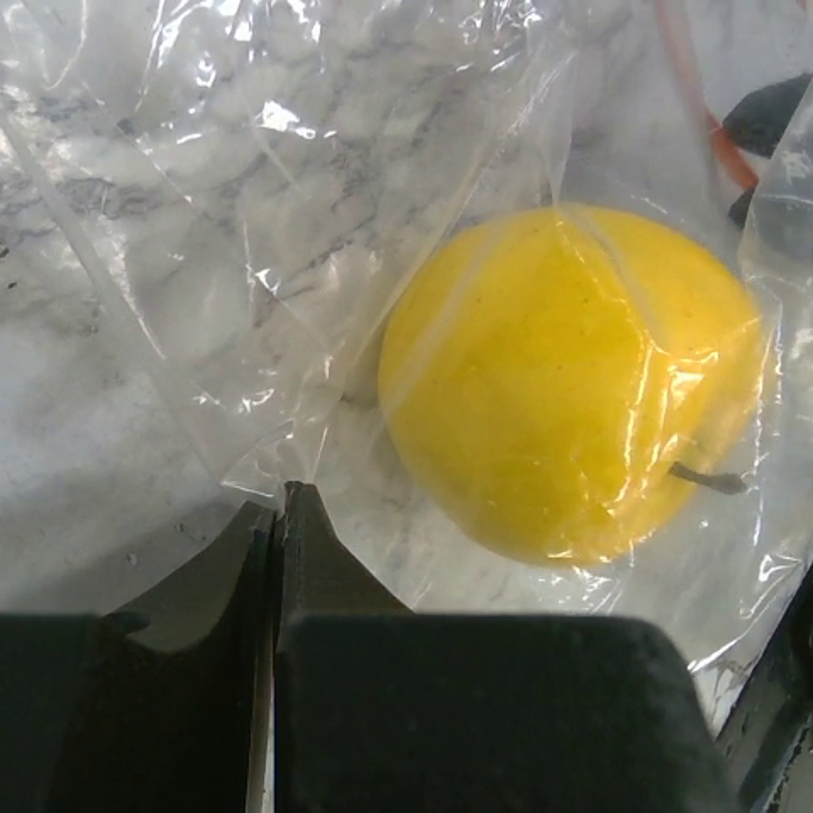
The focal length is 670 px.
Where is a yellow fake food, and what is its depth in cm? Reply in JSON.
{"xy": [573, 356], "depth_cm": 12.4}
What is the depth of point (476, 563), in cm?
20.3
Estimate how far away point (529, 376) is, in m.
0.126
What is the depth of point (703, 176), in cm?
29.2
